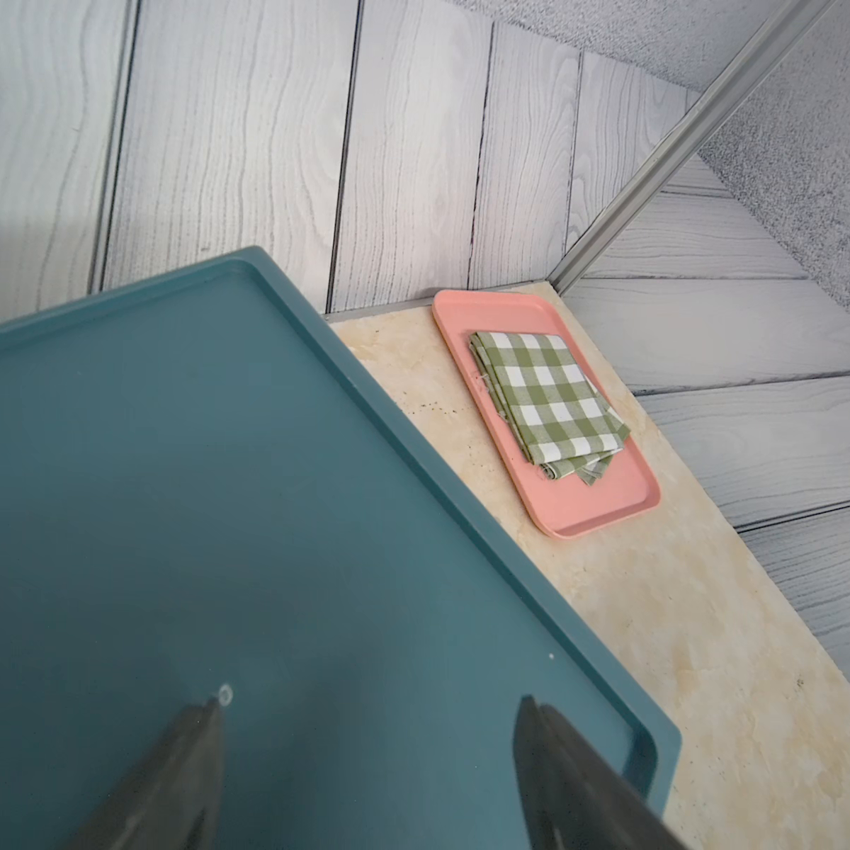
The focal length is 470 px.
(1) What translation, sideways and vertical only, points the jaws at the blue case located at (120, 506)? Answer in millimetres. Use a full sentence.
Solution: Move 56 millimetres to the left and 27 millimetres up to align with the blue case located at (120, 506).
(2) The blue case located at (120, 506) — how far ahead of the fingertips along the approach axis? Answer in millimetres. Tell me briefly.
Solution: Roughly 32 millimetres ahead of the tips.
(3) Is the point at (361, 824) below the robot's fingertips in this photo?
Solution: Yes.
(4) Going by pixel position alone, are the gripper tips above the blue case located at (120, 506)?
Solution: No.
